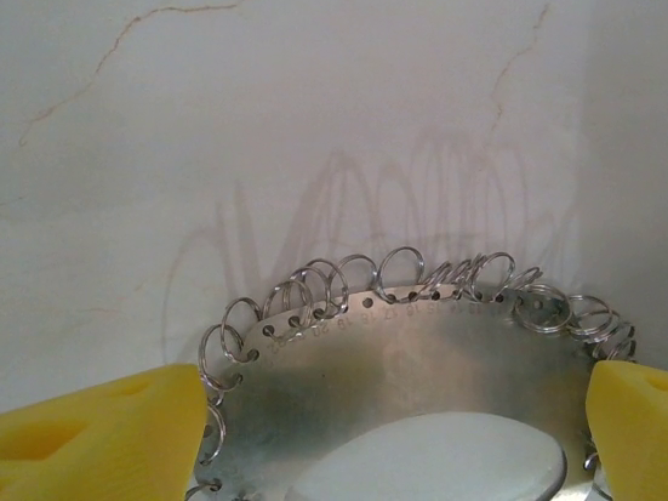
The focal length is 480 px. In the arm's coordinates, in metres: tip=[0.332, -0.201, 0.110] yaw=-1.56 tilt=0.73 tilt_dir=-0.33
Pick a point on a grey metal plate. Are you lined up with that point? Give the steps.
Grey metal plate: at (381, 364)
Spot straight below the gripper: (325, 356)
Error right in the image ≈ 0.022 m
Error up in the image ≈ -0.003 m
Image right, in the arm's axes = (cos(yaw), sin(yaw)) = (cos(-1.56), sin(-1.56)) = (0.011, -1.000)
Image up, in the arm's axes = (-sin(yaw), cos(yaw)) = (1.000, 0.011)
Move = error right × image right + error up × image up = 0.022 × (0.011, -1.000) + (-0.003) × (1.000, 0.011) = (-0.003, -0.022) m
Goal = tip + move = (0.332, -0.201) + (-0.003, -0.022) = (0.329, -0.223) m
Distance to move = √((-0.003)² + (-0.022)²) = 0.022 m
Lined up (within 0.02 m)? 0.022 ≥ 0.02, so no
